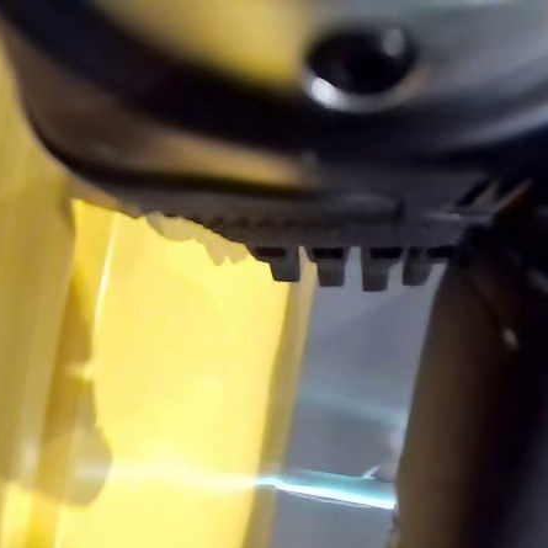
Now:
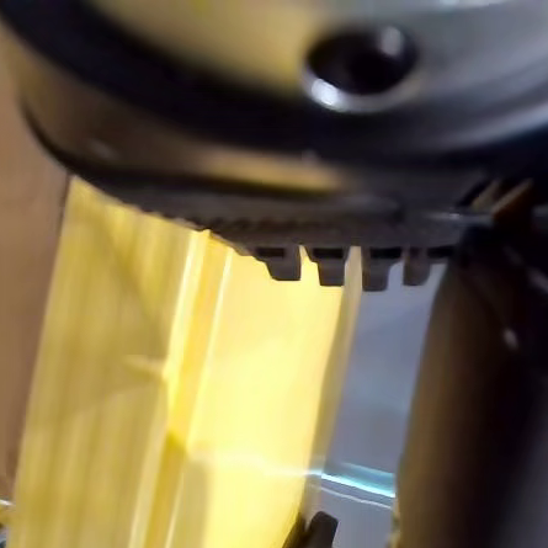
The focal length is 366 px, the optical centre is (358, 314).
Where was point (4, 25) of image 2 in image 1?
on the gripper
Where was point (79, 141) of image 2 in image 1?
on the gripper
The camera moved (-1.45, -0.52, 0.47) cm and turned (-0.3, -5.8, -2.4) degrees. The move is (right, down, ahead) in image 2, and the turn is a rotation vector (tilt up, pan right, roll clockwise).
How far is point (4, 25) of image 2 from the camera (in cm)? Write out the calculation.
Same point in image 1: it moves with the camera, so can't triangulate
Estimated depth ~ 3.9 cm
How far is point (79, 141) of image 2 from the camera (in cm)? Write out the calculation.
Same point in image 1: it moves with the camera, so can't triangulate
Estimated depth ~ 4.8 cm
